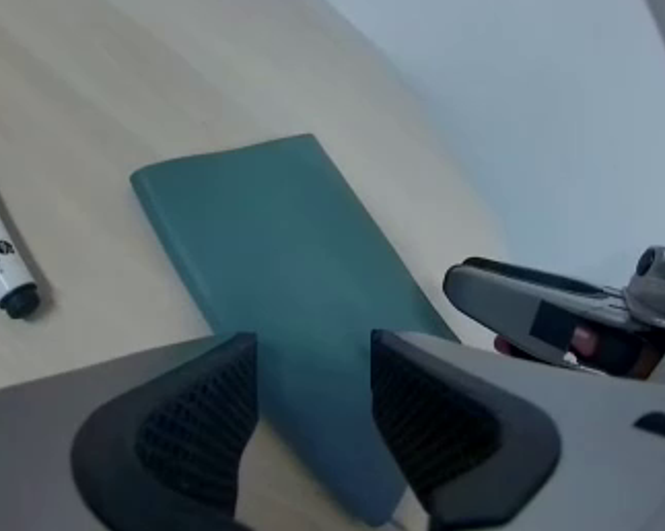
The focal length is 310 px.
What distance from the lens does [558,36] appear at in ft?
1.605

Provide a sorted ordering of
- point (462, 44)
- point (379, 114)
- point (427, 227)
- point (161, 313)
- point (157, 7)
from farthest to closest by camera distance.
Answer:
point (462, 44)
point (379, 114)
point (427, 227)
point (157, 7)
point (161, 313)

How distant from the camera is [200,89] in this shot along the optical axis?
7.51 inches

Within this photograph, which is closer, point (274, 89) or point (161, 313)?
point (161, 313)

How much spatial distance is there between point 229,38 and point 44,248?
0.255 metres

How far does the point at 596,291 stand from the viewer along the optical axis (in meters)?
0.172

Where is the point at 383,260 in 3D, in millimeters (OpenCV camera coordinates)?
(39, -3, 236)

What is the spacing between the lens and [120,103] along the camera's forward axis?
144 mm

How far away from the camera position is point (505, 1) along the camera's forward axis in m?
0.463

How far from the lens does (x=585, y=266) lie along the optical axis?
1.017 meters

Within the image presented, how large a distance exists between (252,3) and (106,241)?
0.373 metres

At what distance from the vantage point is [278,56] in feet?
0.929

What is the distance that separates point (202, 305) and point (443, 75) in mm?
744

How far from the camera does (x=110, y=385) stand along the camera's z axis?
71 mm

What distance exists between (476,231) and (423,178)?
0.128 m

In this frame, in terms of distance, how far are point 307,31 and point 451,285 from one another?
411 millimetres

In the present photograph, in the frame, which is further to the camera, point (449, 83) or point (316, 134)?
point (449, 83)

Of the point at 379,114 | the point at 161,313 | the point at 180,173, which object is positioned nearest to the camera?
the point at 161,313

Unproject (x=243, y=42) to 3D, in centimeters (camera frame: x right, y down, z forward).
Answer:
(-9.1, -22.1, 25.1)

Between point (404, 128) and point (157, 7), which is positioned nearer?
point (157, 7)

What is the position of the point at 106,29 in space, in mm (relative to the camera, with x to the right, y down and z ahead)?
(-163, -157, 146)

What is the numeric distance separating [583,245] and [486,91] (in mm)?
702

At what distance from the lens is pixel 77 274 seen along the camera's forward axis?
0.110 m
